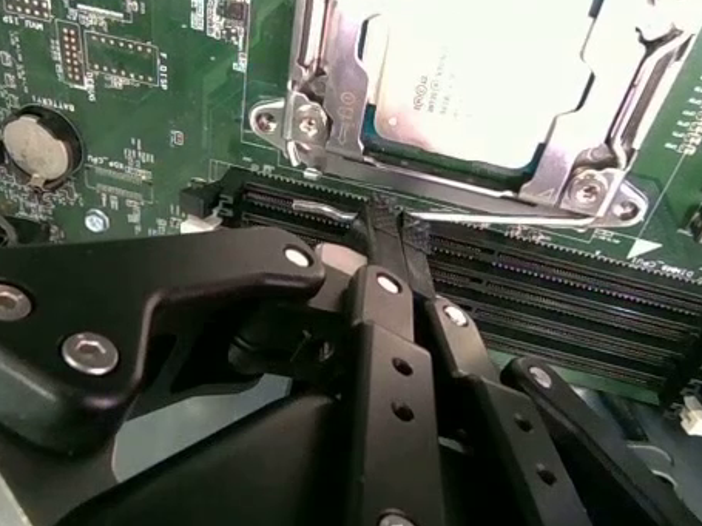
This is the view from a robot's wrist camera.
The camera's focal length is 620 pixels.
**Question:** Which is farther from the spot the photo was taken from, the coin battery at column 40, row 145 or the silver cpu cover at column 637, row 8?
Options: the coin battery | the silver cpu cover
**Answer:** the coin battery

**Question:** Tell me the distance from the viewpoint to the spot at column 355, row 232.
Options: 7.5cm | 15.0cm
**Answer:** 15.0cm

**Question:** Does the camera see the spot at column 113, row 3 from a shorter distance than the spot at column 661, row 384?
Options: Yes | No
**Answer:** Yes

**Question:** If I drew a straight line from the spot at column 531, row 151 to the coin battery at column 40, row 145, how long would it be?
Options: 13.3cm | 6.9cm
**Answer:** 13.3cm

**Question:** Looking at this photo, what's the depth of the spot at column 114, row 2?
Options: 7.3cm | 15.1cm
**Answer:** 15.1cm

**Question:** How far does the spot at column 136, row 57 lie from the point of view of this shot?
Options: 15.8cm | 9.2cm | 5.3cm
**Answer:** 15.8cm

